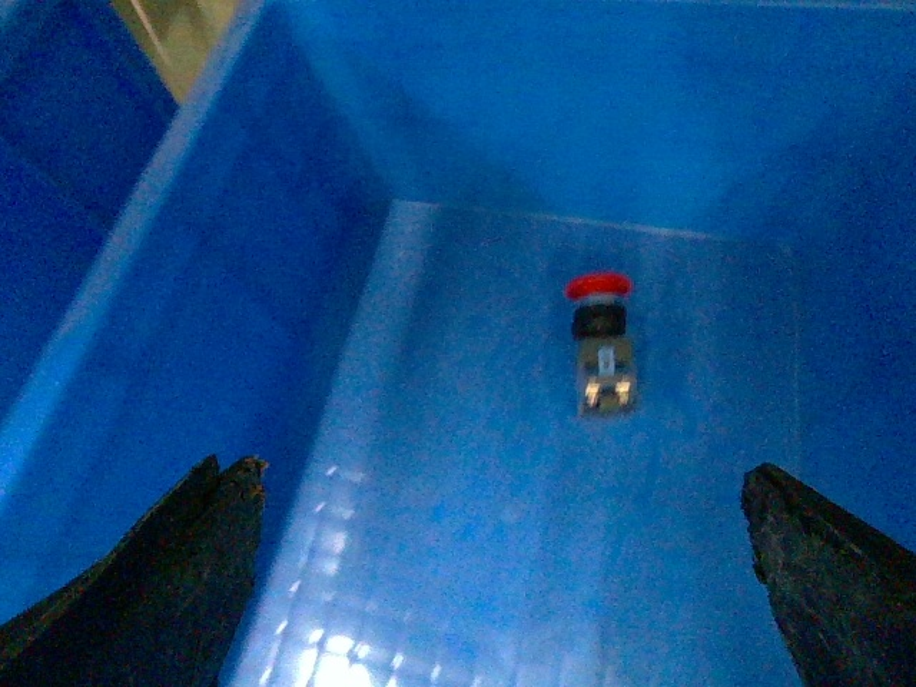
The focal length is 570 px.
How far does the big blue bin seen at (322,286) lie from the point of view of this shot? Use a full sentence.
From where the picture was taken, the big blue bin seen at (322,286) is about 37.8cm away.
Find the left/right offset of the big blue bin seen at (322,286) relative to the tips of the gripper. Use a full sentence.
The lateral move that lines the hand up with the big blue bin seen at (322,286) is 9.9cm left.
